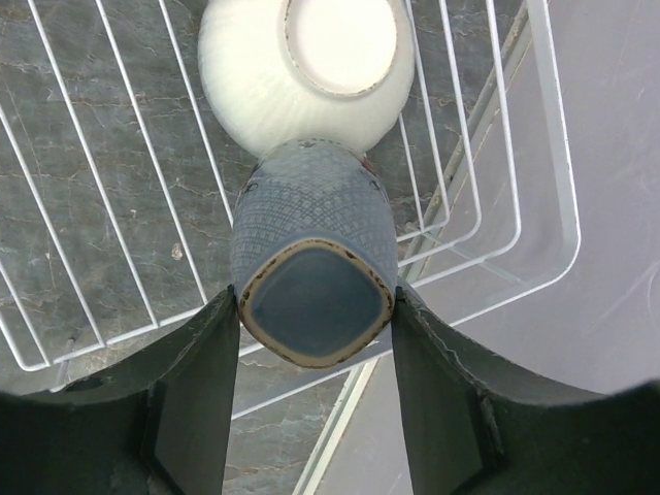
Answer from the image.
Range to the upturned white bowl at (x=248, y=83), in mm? 208 mm
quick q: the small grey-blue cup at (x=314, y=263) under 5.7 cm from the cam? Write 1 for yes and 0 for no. 0
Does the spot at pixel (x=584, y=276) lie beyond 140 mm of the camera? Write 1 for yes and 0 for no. 1
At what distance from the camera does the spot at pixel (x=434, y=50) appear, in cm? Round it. 31 cm
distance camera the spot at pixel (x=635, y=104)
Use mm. 264 mm
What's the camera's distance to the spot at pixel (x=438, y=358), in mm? 90 mm
